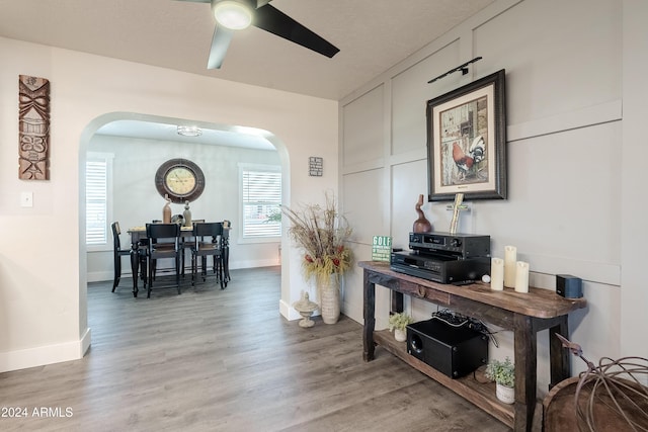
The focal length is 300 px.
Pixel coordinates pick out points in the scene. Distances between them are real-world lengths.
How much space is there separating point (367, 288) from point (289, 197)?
1.41m

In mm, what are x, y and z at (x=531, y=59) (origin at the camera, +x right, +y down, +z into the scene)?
(1175, -890, 1677)

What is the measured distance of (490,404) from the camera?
5.07 ft

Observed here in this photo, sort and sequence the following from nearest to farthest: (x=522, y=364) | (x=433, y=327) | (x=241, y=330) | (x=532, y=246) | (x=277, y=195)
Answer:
(x=522, y=364) < (x=532, y=246) < (x=433, y=327) < (x=241, y=330) < (x=277, y=195)

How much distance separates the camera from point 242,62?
2.58m

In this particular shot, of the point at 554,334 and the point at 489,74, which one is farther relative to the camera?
the point at 489,74

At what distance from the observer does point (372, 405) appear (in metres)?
1.83

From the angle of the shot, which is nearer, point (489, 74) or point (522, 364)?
point (522, 364)

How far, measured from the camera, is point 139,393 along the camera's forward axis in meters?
1.93

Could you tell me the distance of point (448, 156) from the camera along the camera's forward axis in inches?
83.0

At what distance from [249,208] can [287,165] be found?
314cm

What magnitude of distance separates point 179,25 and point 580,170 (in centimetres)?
264

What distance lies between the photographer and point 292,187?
10.7 feet

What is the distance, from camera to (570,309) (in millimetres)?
1358

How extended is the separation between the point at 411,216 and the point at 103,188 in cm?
516

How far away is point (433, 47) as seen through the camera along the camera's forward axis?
2.28 meters

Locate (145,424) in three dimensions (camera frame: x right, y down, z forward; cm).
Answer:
(-100, 117, 165)

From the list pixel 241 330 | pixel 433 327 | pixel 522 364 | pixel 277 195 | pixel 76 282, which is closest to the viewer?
pixel 522 364

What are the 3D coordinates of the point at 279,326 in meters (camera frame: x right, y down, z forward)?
(-0.46, 1.14, 3.06)

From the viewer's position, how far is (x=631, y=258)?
1304 millimetres

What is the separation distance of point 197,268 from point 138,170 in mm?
2039

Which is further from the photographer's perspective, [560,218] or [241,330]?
[241,330]

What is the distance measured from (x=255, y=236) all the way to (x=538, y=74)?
5472mm
